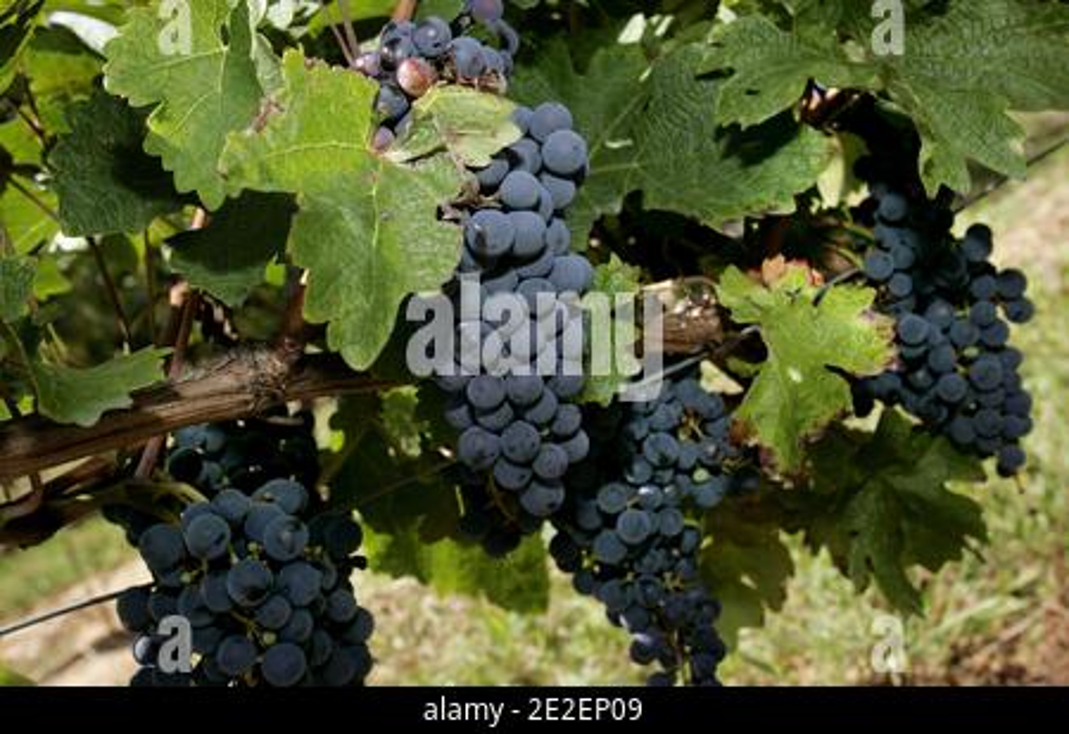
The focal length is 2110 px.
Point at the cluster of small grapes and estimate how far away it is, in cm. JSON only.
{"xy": [523, 336], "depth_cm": 75.6}
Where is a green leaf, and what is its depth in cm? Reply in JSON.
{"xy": [350, 205], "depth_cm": 71.5}
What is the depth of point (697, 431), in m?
0.926
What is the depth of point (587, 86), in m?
0.878
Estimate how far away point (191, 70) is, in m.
0.743
